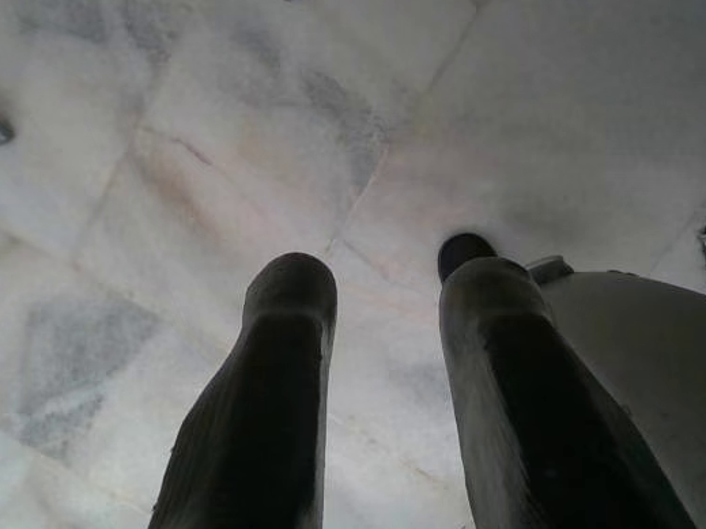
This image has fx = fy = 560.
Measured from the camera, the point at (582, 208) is 59.2cm away.
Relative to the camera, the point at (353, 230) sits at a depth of 62.3cm.
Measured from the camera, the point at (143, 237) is 65.3cm away.
